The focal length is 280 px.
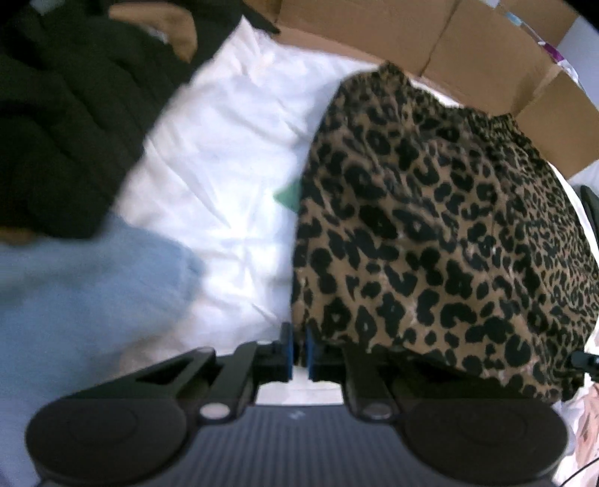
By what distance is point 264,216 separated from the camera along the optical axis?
0.609ft

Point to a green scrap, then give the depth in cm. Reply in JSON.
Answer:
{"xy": [288, 195], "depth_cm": 19.6}

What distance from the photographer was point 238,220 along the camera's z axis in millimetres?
180

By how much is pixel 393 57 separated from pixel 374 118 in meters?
0.239

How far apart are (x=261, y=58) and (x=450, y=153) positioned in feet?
0.717

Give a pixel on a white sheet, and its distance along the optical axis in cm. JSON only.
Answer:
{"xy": [225, 180], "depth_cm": 18.8}

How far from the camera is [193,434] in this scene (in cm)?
4.7

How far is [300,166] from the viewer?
0.209 m

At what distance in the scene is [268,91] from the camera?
8.90 inches

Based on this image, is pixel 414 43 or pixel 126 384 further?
pixel 414 43

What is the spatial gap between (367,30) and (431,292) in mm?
401

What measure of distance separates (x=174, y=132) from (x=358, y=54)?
0.347 meters

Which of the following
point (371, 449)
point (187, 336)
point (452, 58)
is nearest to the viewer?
point (371, 449)

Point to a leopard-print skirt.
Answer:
(431, 232)

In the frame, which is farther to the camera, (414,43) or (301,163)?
(414,43)

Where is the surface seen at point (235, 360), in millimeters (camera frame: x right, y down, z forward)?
(-19, 30, 79)

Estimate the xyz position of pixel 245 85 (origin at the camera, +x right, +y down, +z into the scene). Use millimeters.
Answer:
(-49, -161, 216)

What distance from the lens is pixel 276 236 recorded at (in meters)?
0.182

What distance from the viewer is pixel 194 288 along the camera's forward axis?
6.07 inches

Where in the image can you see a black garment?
(64, 124)

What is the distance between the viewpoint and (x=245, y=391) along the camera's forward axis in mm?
66
